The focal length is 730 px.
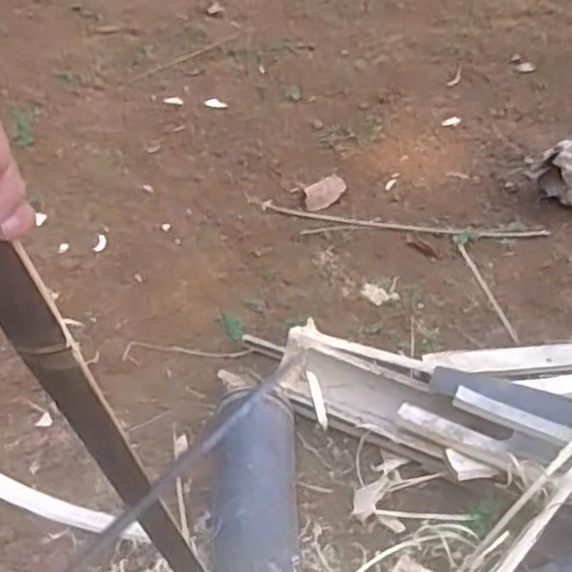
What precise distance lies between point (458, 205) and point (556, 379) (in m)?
0.39

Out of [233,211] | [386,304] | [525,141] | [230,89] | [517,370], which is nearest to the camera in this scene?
[517,370]

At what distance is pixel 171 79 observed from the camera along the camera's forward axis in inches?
59.03

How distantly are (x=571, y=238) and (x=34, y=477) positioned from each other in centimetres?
87.0

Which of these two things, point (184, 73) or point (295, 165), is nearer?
point (295, 165)

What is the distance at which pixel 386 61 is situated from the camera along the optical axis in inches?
61.42

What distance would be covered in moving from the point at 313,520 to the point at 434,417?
185 millimetres

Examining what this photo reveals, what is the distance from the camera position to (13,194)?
284 mm

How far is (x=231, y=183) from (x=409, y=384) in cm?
51.7

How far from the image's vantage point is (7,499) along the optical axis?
2.581 ft

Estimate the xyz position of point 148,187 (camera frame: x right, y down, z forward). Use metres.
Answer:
(-0.225, -0.160, 1.221)

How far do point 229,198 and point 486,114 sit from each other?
20.96 inches

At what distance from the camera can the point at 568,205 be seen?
1.21 metres

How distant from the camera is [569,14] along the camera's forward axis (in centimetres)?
174.6

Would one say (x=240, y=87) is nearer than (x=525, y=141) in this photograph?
No

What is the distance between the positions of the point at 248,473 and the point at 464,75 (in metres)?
1.05

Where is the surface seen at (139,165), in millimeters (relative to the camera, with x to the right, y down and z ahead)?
(-248, -203, 1264)

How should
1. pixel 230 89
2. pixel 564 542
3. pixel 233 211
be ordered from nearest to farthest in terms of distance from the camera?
pixel 564 542 < pixel 233 211 < pixel 230 89

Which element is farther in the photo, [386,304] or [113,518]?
[386,304]

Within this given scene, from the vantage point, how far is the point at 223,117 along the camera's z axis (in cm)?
140.5

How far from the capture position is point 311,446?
86.6 centimetres

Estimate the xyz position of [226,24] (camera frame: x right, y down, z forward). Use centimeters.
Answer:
(-13.1, -57.4, 165.9)

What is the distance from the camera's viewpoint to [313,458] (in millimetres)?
855
